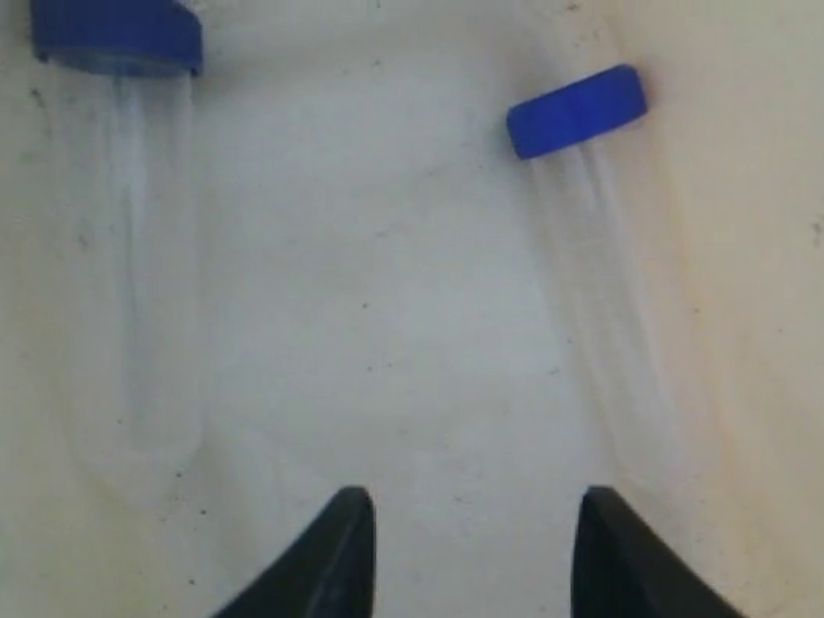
[INFO] the blue cap at pixel column 104, row 38 up/down from approach axis (gripper frame): 75 mm up.
[INFO] the blue cap at pixel column 104, row 38 depth along approach from the fingertips: 70 mm.
[INFO] end effector lateral offset to the blue cap at pixel column 104, row 38: 77 mm to the left.
